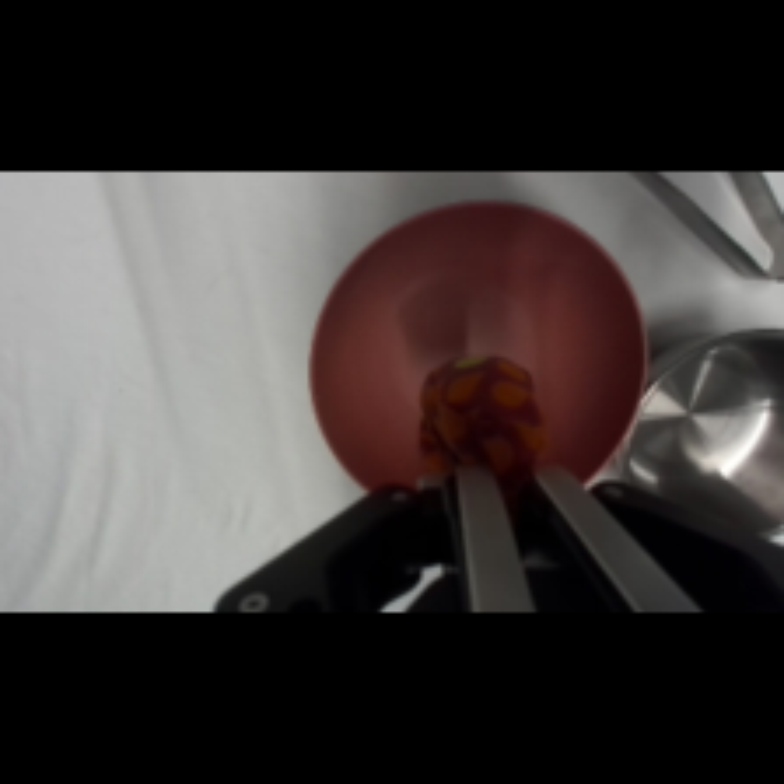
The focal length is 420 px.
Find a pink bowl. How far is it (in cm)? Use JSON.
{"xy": [519, 285], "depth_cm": 25.7}
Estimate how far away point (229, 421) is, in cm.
29.4
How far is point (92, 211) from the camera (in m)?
0.26
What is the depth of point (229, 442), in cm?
29.8
